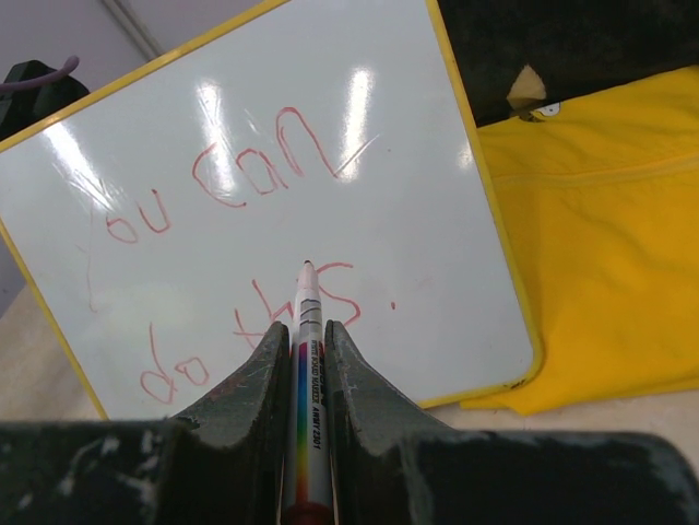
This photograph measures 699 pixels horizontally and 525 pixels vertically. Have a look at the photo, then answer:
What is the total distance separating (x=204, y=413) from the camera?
7.5cm

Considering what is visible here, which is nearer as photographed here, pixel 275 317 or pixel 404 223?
pixel 404 223

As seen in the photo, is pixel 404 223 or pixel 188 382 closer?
pixel 404 223

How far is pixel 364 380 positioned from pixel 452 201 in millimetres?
208

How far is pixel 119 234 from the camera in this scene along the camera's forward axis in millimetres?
331

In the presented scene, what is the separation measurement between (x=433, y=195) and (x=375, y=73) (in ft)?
0.256

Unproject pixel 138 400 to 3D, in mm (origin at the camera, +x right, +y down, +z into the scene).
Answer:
(-172, 112, 373)

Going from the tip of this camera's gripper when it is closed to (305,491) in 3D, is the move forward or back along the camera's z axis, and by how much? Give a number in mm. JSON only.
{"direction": "back", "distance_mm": 63}

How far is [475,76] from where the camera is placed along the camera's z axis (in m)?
0.423

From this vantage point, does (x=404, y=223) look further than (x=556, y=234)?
No

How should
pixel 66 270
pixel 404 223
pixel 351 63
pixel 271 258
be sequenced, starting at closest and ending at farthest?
1. pixel 351 63
2. pixel 404 223
3. pixel 271 258
4. pixel 66 270

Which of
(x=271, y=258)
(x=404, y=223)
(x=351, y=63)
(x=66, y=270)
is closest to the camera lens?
(x=351, y=63)

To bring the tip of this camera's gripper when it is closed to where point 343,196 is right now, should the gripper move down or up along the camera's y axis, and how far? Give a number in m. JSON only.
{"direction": "up", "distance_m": 0.063}

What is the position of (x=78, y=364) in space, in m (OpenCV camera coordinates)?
(-0.222, 0.084, 0.372)

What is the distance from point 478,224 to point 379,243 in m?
0.061

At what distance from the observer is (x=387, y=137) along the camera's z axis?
0.925 feet

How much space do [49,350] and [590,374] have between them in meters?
0.608

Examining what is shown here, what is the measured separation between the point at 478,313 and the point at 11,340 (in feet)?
2.130

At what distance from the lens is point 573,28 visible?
14.73 inches

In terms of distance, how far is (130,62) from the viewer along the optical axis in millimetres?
884

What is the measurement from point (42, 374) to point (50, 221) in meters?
0.325

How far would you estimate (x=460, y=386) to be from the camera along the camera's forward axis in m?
0.325

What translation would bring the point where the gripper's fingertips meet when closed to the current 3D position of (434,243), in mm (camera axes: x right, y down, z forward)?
(64, -33, 148)

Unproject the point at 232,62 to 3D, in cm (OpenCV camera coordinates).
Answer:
(-7.1, -12.1, 28.3)

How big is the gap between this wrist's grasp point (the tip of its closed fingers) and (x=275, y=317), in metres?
0.187

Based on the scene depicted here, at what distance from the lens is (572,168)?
14.23 inches

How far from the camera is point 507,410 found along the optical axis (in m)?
0.333
